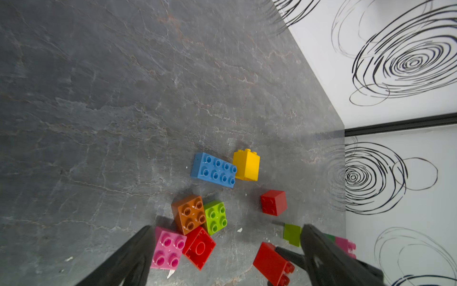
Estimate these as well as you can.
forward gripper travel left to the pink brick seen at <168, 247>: 4 centimeters
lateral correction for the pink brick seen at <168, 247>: left
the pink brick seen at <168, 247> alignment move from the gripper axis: left: 6 centimeters, down: 8 centimeters
